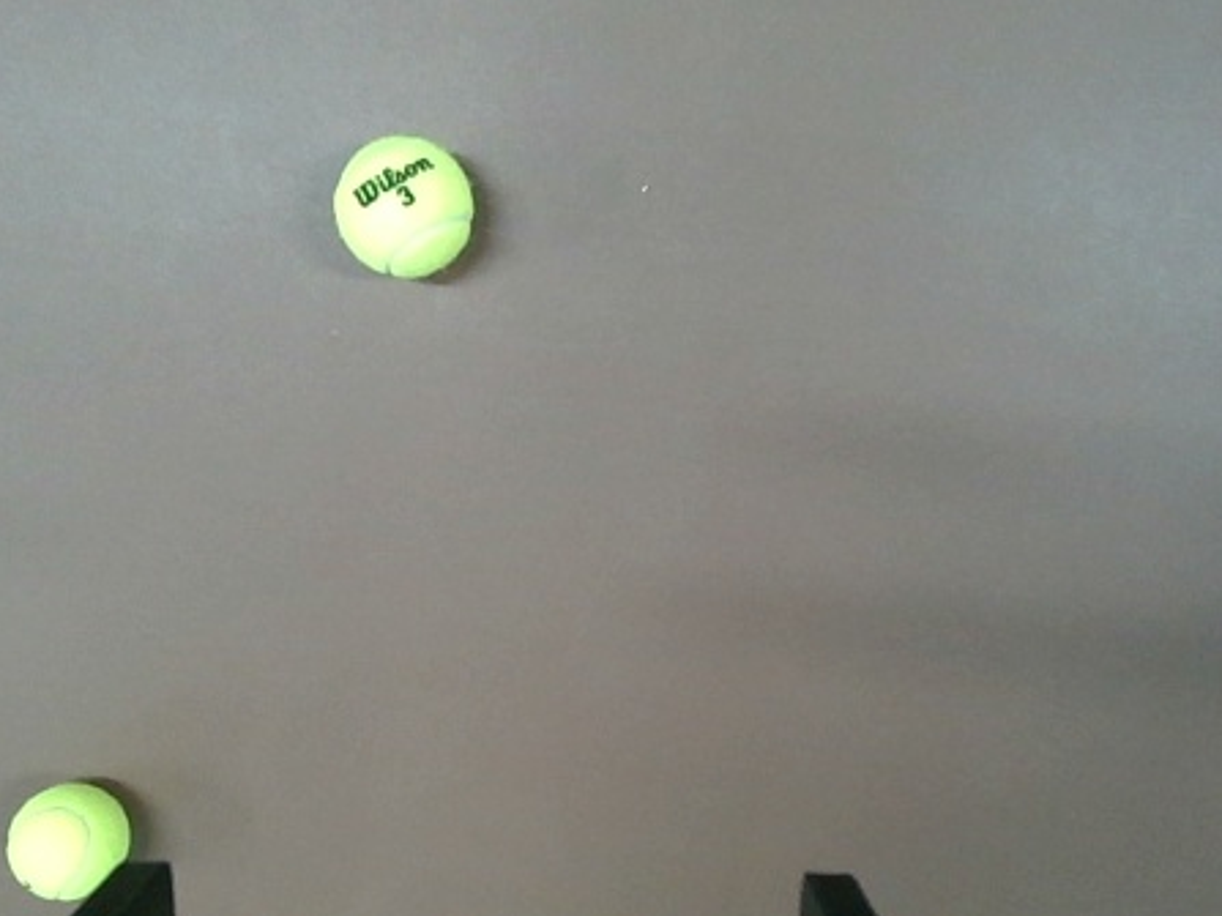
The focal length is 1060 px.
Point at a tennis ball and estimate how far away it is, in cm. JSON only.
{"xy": [403, 198], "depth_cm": 50.7}
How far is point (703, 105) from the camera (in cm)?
54.6
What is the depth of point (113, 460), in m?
0.60
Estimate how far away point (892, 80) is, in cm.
53.9
